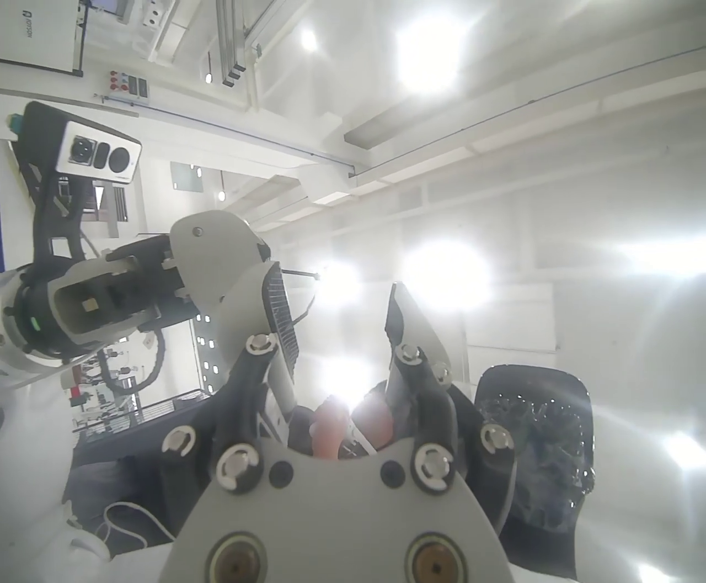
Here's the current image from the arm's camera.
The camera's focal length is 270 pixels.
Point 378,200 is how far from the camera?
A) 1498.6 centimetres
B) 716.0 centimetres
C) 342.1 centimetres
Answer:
B
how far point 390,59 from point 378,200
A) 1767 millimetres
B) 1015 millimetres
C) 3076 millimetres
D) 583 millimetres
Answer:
C
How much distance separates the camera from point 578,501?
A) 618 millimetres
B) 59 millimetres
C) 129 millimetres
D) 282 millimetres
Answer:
D
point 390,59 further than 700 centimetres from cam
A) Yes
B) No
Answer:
B
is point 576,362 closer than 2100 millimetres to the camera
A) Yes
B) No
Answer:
B
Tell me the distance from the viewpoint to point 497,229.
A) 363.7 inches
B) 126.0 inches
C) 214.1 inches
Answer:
C
